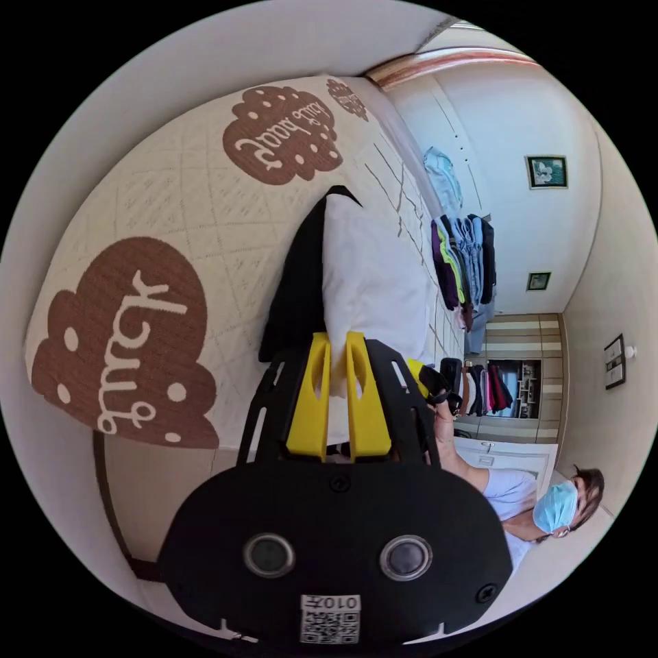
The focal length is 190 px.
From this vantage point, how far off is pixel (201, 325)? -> 5.8 inches.
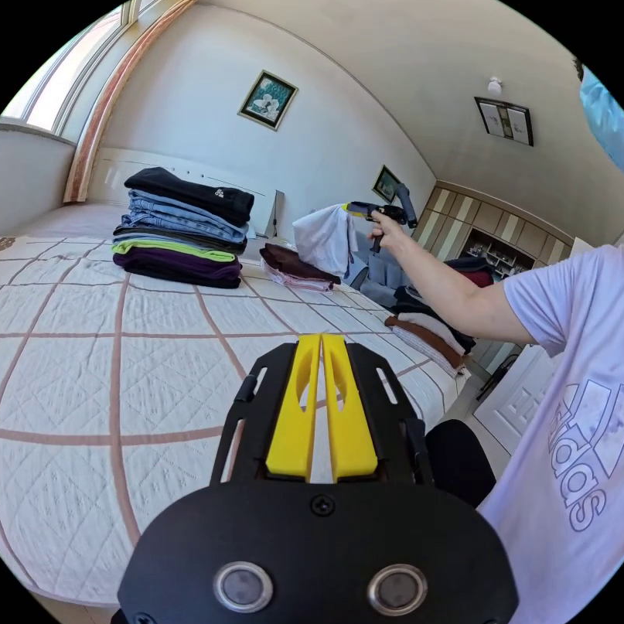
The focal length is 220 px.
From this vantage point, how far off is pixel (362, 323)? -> 33.0 inches.
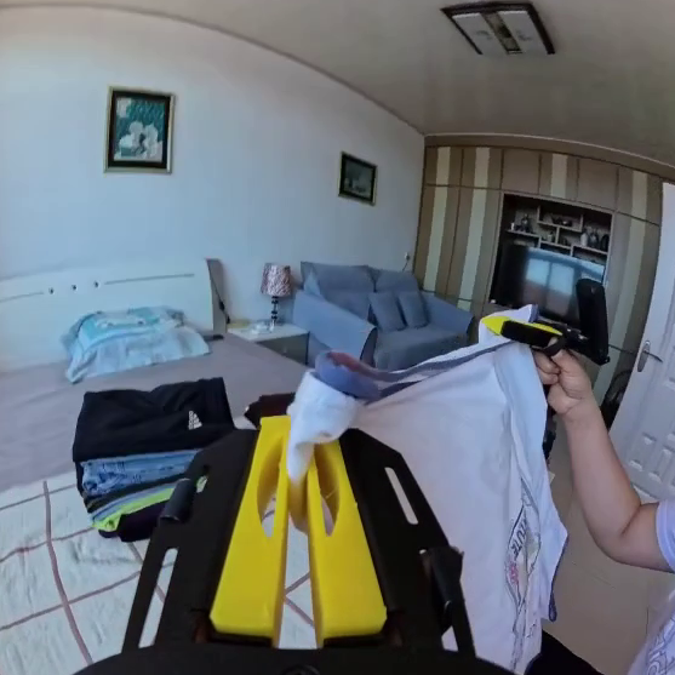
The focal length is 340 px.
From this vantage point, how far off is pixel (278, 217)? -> 115.6 inches.
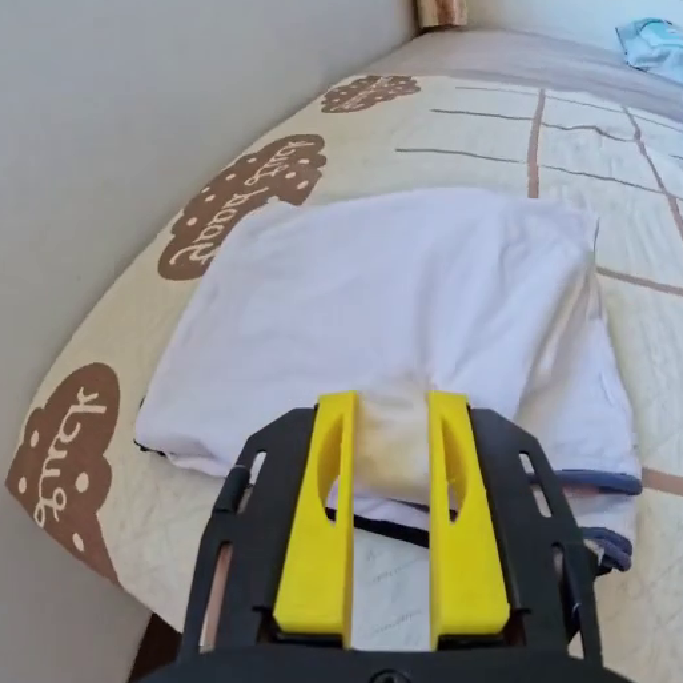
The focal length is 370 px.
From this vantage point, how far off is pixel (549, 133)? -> 20.6 inches.
